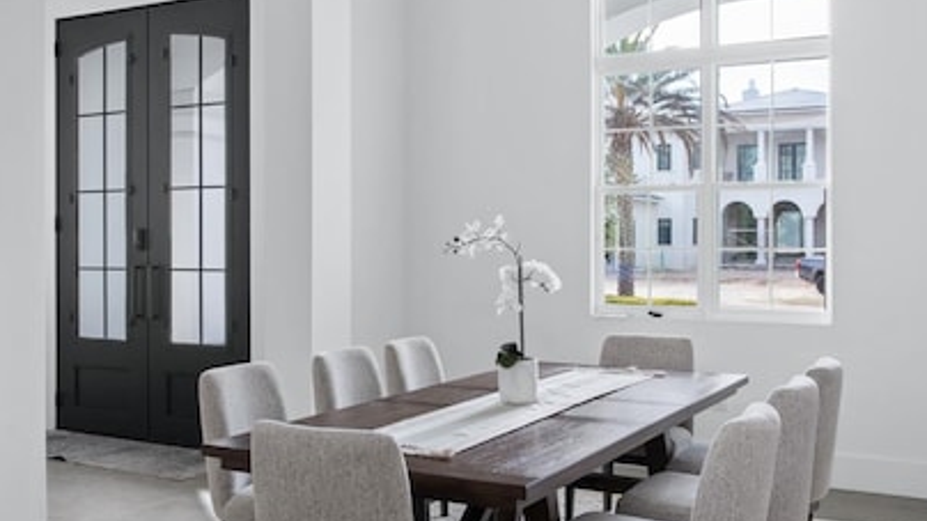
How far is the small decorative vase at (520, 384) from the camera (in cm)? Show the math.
Opposite edges: (521, 358), (521, 405)
Physical span ~ 16.4 cm
Apparent span = 405 - 358 = 47 px
Focal length ~ 1090 px
Depth = focal length * physical span / apparent span = 1090 * 16.4 / 47 = 380.3 cm
